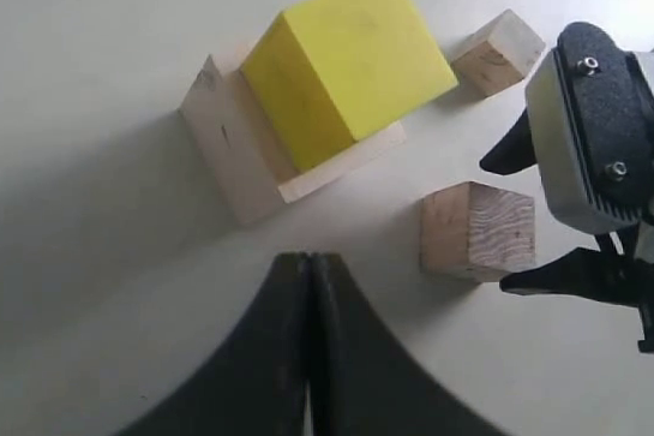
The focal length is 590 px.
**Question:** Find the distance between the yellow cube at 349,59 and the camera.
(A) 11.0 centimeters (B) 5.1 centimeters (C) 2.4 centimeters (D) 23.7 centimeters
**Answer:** (D)

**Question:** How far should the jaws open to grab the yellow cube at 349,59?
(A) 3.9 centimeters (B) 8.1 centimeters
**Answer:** (B)

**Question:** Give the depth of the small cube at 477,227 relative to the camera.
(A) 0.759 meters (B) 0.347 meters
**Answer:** (B)

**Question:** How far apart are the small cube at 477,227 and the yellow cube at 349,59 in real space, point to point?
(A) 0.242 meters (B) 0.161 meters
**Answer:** (B)

